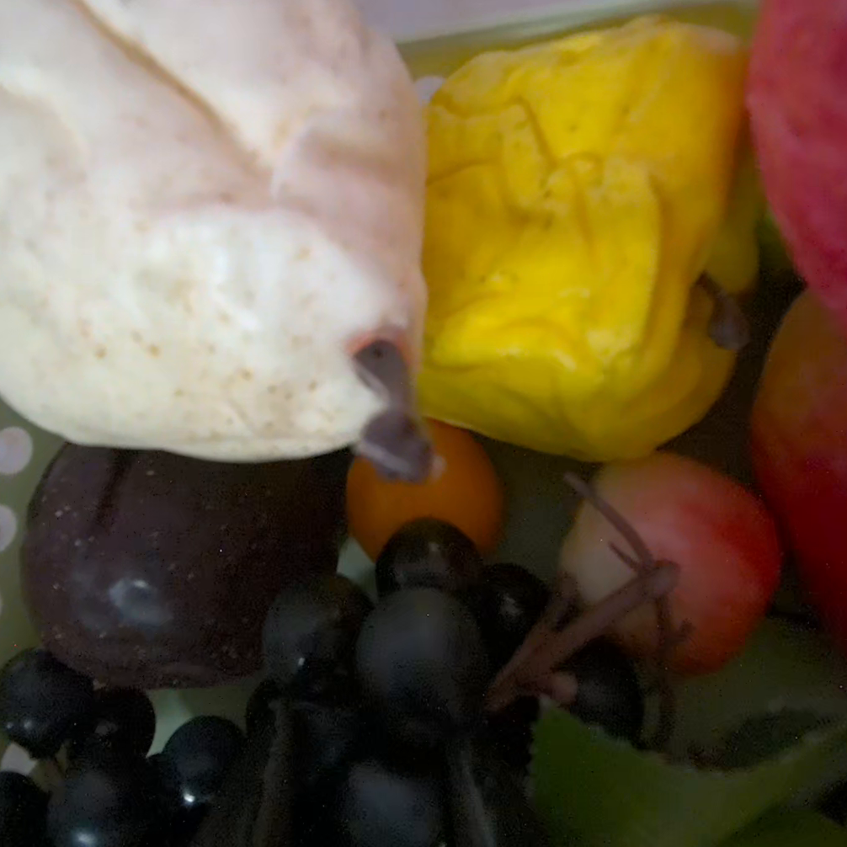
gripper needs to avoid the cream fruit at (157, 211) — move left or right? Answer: Right
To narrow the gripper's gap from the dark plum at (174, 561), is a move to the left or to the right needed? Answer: Left
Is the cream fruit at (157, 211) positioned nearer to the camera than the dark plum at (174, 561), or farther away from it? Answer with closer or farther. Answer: Closer
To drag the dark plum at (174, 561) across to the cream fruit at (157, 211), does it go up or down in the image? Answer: Up
